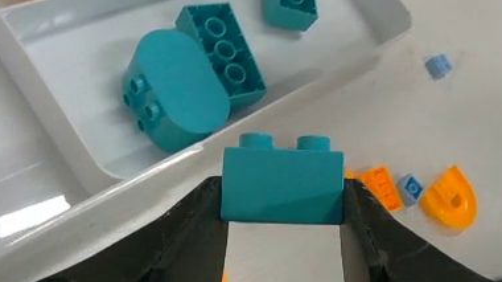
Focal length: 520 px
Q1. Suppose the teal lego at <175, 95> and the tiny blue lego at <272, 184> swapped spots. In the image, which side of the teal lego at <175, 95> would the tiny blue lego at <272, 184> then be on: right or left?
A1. left

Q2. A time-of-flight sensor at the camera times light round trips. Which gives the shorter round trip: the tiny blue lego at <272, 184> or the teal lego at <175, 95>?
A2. the tiny blue lego

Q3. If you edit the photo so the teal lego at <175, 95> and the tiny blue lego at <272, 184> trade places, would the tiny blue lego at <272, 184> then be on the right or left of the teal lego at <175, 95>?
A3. left

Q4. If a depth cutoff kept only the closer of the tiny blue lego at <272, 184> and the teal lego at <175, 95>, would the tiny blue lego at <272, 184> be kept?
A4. yes

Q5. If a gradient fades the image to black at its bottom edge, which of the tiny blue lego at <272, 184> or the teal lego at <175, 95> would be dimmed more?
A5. the tiny blue lego

